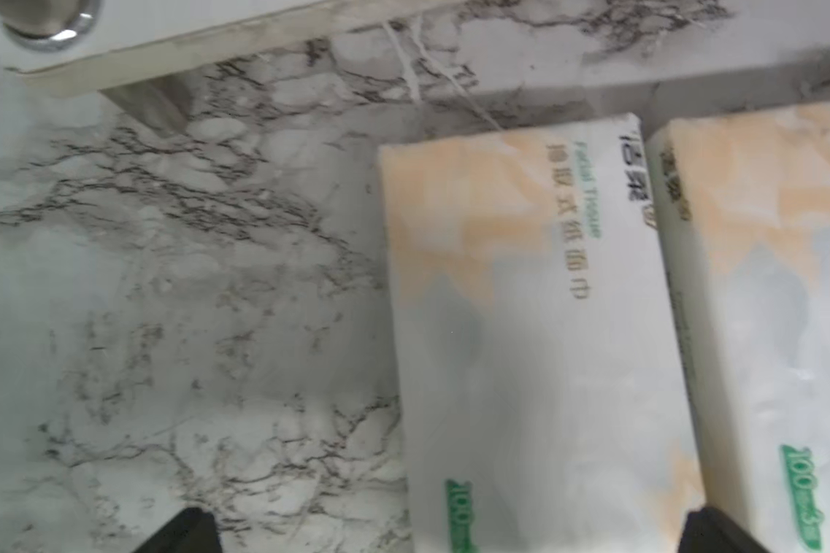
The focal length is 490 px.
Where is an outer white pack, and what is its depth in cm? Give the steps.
Pixel: (552, 465)
Opposite edges: (400, 385), (676, 349)
Size in the image = √((676 - 400)² + (385 - 349)²) = 278 px
Physical size ≈ 8.0 cm
Distance = focal length × physical size / size in the image = 490 × 8.0 / 278 = 14.1 cm
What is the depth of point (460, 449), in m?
0.139
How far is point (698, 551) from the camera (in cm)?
8.8
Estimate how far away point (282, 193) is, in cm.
20.6
